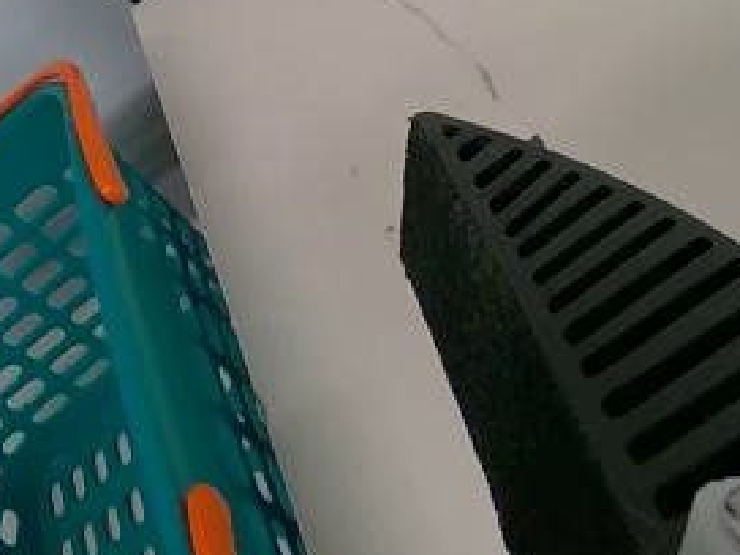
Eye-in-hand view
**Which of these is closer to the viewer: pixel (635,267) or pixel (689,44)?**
pixel (635,267)

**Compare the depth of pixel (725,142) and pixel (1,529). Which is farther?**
pixel (1,529)

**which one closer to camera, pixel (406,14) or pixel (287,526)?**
pixel (287,526)

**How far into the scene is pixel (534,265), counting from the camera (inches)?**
4.2

